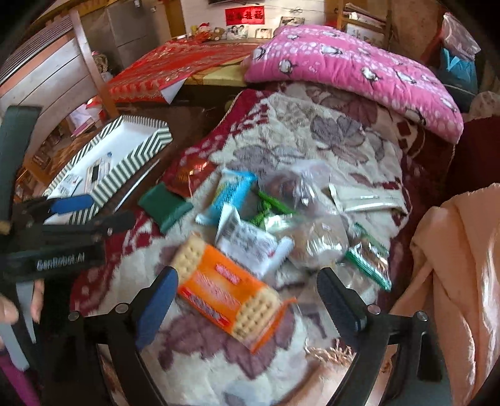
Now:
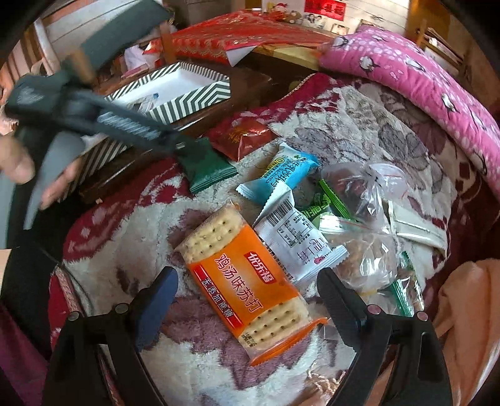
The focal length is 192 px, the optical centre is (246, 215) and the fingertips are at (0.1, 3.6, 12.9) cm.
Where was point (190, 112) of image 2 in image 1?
[142, 164]
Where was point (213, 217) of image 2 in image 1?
[183, 247]
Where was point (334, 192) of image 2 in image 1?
[272, 197]
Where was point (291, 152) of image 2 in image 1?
[231, 175]
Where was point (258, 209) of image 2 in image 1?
[215, 230]
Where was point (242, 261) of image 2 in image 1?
[213, 274]
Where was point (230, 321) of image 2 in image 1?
[220, 322]
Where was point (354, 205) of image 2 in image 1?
[291, 202]
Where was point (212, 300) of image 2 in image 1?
[201, 310]
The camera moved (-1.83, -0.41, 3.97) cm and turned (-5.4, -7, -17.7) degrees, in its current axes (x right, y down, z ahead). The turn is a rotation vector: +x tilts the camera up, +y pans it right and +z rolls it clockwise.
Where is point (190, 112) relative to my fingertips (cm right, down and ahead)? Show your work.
Match in image 1: (142, 164)
Lens distortion: too large to triangulate
Depth ~ 24.7 cm
Right of the camera ~ -8.3 cm
Down from the camera ~ -15.2 cm
From the fingertips = (right, down, depth) - fingertips = (-8.3, -15.2, 24.7) - (0.1, 3.6, 12.9) = (-8.4, -18.8, 11.8) cm
Would the fingertips close on that exact spot? no
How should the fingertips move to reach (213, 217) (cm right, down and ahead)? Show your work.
Match in image 1: (183, 247)
Lens distortion: small
Corrected for the turn = (183, 247) rotated by (5.4, 7, 17.7) degrees = (204, 212)
Parallax in x = 204 - 213 = -9 px, too small to triangulate
Depth ~ 14.4 cm
Right of the camera = (x - centre x) * depth / focal length = (213 - 246) * 14.4 / 192 = -2.5 cm
Down from the camera = (y - centre y) * depth / focal length = (217 - 215) * 14.4 / 192 = 0.1 cm
From the fingertips = (right, down, depth) - fingertips = (-2.5, 0.1, 14.4) - (0.1, 3.6, 12.9) = (-2.6, -3.5, 1.5) cm
Would the fingertips close on that exact spot? no
